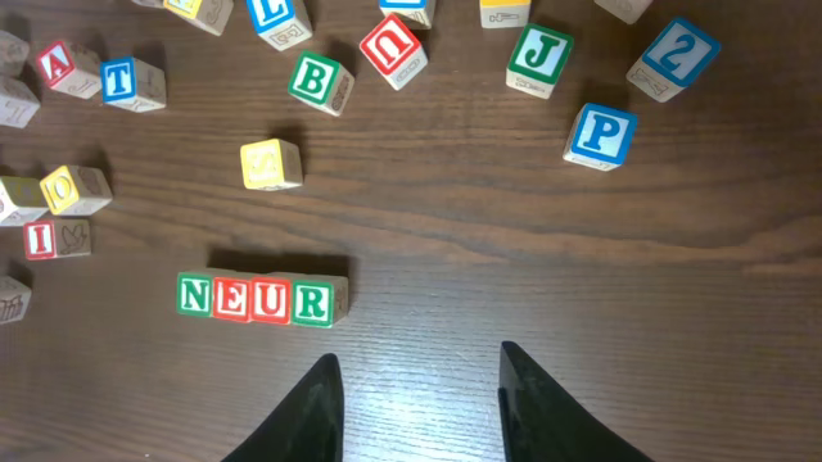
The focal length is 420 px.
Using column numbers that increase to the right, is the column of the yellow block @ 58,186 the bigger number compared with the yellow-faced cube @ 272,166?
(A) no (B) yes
(A) no
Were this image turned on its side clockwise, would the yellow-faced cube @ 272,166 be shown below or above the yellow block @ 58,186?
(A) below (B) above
(A) below
